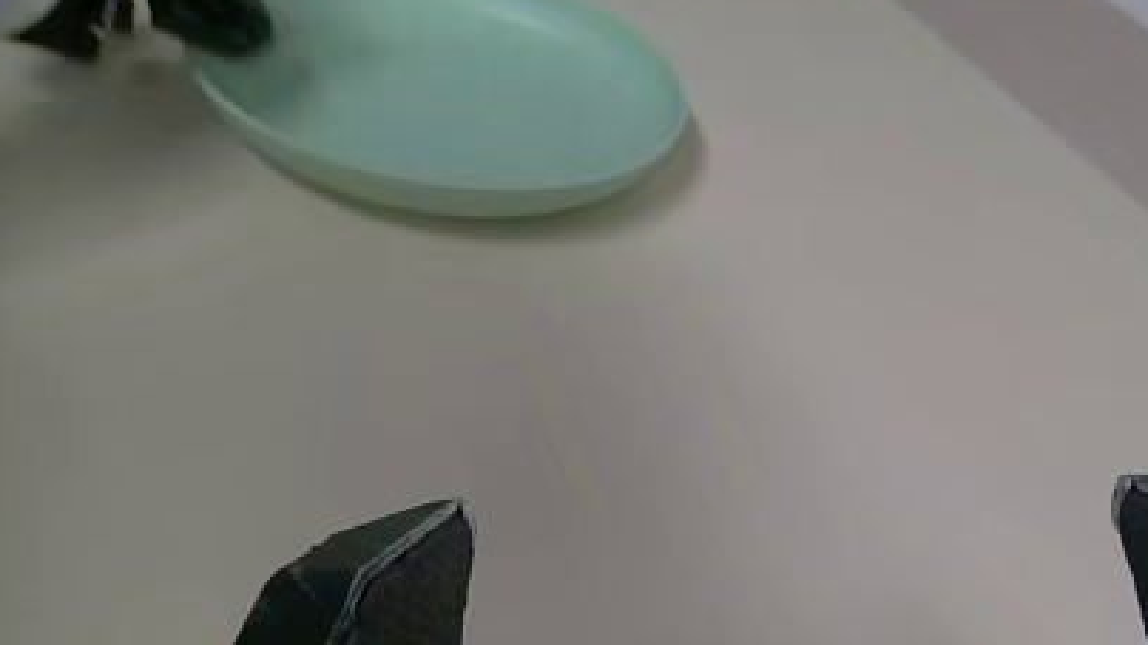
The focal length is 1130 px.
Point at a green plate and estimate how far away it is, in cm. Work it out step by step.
Location: (439, 89)
Endpoints: (249, 56), (684, 129)
Span in the image = √((684 − 249)² + (129 − 56)²) = 441 px
Physical span ≈ 17.3 cm
Distance = focal length × physical span / span in the image = 1130 × 17.3 / 441 = 44.3 cm
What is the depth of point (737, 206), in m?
0.459
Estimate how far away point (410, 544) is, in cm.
8.6
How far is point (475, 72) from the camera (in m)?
0.481
